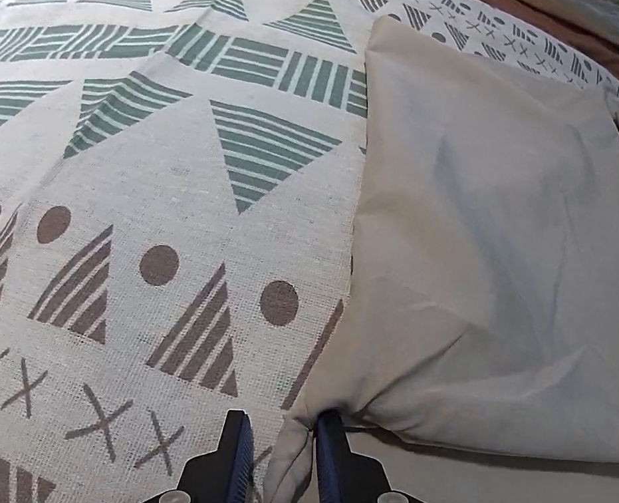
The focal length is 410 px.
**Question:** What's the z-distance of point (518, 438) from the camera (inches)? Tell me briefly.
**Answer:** The scene depth at point (518, 438) is 4.6 in.

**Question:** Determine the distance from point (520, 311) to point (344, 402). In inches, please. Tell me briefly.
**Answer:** Point (520, 311) and point (344, 402) are 3.5 in apart.

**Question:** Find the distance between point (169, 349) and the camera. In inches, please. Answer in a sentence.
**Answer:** The estimated depth of point (169, 349) from the camera is 4.6 in.

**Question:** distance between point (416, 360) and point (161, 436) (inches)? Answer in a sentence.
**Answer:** Point (161, 436) lies at a distance from point (416, 360) of about 3.1 in.

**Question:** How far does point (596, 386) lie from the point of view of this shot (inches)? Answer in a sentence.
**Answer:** From where the picture was taken, point (596, 386) is about 5.7 in away.

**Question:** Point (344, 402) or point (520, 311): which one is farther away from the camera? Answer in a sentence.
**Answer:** From the camera's viewpoint, the farther of point (344, 402) and point (520, 311) is point (520, 311).

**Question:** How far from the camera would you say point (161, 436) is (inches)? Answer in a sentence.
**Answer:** In this image, the depth of point (161, 436) is roughly 3.9 in.

